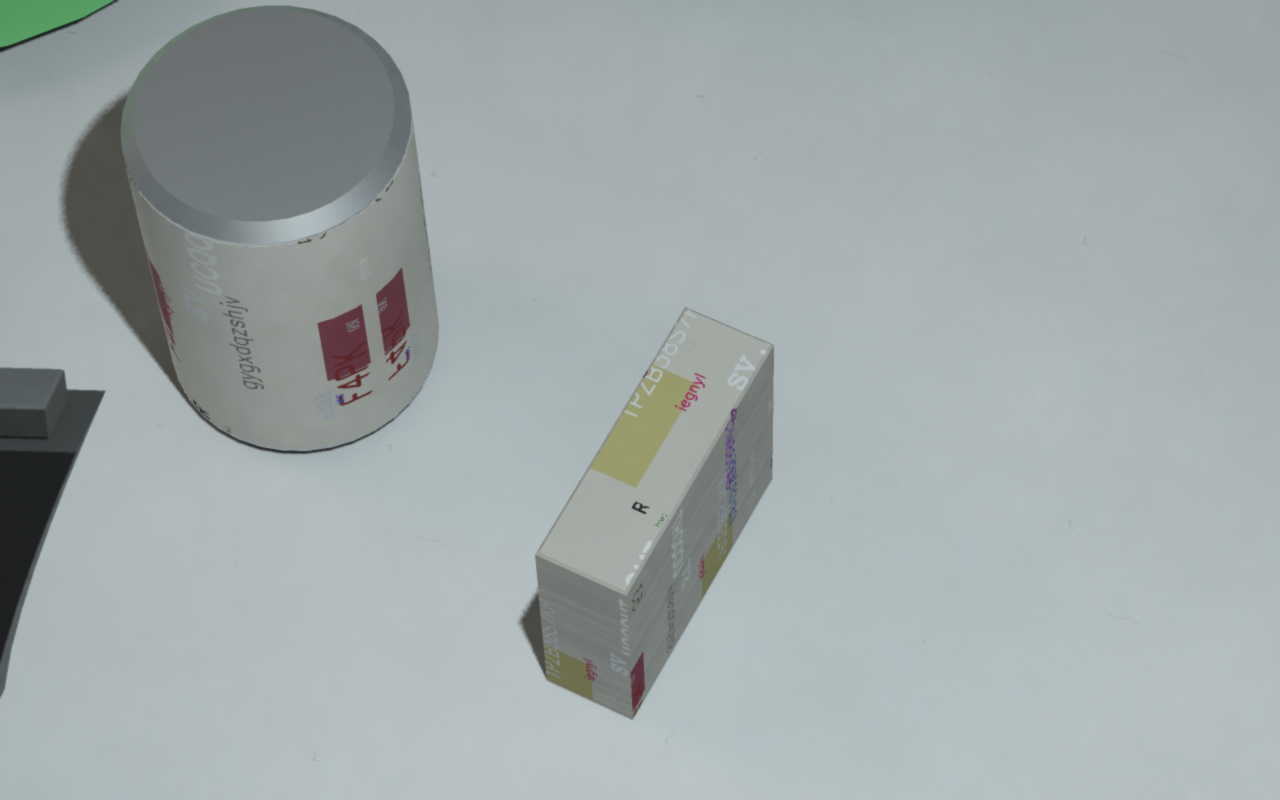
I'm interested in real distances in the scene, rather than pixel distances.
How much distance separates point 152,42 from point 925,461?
10.34 inches

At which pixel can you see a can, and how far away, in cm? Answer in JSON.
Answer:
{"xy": [284, 225], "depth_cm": 95.9}

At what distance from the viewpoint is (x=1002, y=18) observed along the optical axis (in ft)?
3.681

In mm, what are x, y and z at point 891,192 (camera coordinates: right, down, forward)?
(71, -59, 1091)

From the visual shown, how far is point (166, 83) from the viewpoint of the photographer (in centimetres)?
98.1

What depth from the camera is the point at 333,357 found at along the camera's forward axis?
1011 mm

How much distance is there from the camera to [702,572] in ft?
3.322

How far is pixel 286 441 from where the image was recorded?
104.3cm

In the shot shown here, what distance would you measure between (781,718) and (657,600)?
0.174ft

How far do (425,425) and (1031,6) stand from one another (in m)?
0.222

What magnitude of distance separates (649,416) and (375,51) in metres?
0.117

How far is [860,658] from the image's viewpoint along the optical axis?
101.5 cm

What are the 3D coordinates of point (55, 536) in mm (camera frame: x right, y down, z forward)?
(-158, 37, 1040)

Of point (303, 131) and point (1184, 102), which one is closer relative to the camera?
point (303, 131)

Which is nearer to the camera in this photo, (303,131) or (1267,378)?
(303,131)

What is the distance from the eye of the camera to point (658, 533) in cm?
95.7

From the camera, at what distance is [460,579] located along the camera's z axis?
40.56 inches
